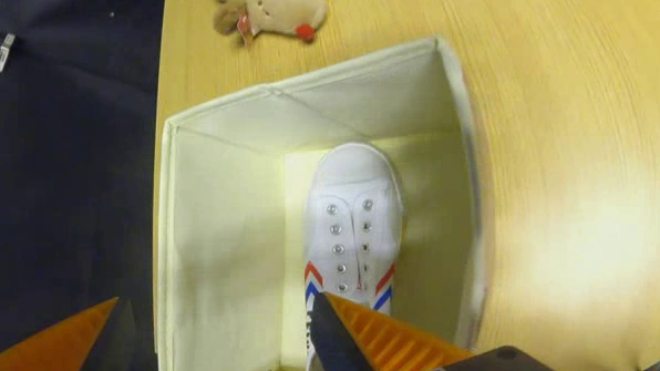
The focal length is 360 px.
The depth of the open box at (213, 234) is 0.273 m.
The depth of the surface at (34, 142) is 0.656 m.
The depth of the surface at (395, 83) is 0.190 m.
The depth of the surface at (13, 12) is 0.554 m.
